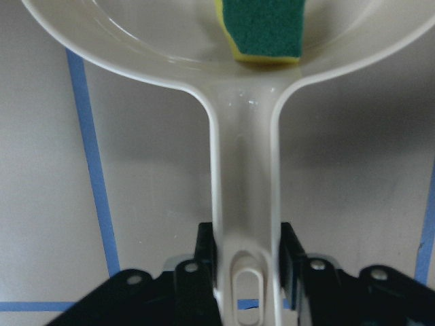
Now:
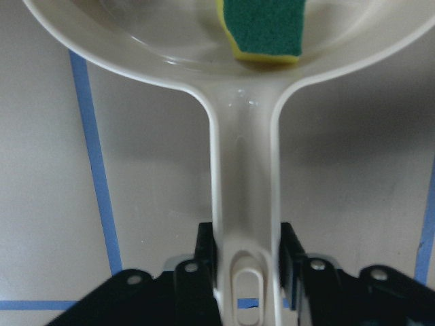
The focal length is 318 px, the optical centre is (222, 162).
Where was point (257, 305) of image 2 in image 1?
[256, 306]
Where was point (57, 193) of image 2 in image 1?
[54, 193]
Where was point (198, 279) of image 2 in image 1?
on the gripper
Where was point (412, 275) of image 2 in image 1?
[413, 275]
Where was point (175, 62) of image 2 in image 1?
[174, 61]
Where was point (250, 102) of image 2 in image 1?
[250, 101]
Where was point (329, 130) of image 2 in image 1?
[329, 130]
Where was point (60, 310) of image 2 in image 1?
[58, 311]
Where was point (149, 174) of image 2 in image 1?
[147, 174]
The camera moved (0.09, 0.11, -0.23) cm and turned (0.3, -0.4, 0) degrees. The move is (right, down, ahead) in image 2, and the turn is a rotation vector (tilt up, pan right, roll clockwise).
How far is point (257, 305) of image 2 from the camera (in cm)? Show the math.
In image 1: (256, 306)
Lens distortion: small
With the camera's turn undone = (256, 306) rotated by (-0.3, 0.4, 0) degrees = (258, 308)
Parallax in y = 308 - 305 = 3 px, too small to triangulate
Depth by eye ≈ 24.0 cm
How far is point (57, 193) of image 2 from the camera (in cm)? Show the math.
In image 1: (54, 193)
Lens distortion: small
With the camera's turn undone = (54, 193) rotated by (-0.3, 0.4, 0) degrees = (57, 195)
Parallax in y = 195 - 193 = 2 px, too small to triangulate
Depth by eye ≈ 23.1 cm
